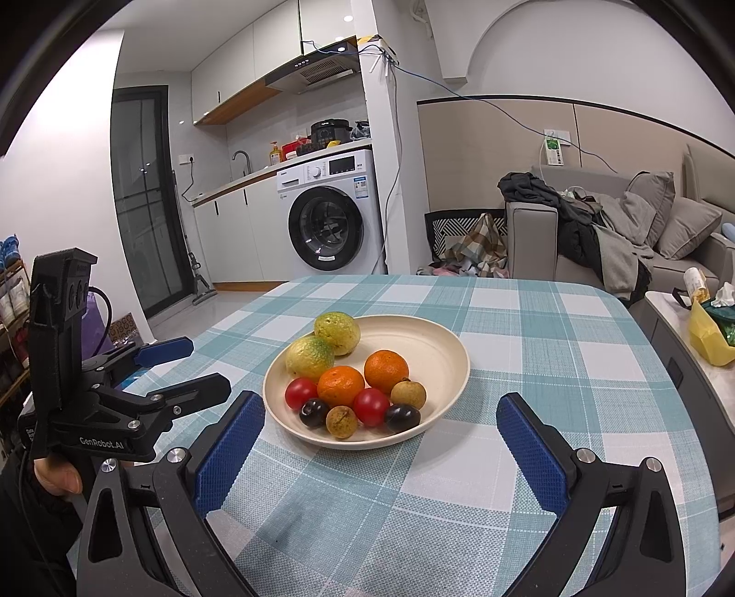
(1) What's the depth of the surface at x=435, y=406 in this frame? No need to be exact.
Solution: From where the picture was taken, the surface at x=435, y=406 is about 24 centimeters away.
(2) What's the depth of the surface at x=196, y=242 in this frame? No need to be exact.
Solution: From where the picture was taken, the surface at x=196, y=242 is about 231 centimeters away.
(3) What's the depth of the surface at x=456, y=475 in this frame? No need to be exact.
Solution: From where the picture was taken, the surface at x=456, y=475 is about 18 centimeters away.
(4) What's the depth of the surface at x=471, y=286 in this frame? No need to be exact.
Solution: From where the picture was taken, the surface at x=471, y=286 is about 52 centimeters away.
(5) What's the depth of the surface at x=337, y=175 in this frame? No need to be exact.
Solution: From where the picture was taken, the surface at x=337, y=175 is about 149 centimeters away.
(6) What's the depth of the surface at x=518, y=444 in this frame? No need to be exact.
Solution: From where the picture was taken, the surface at x=518, y=444 is about 8 centimeters away.
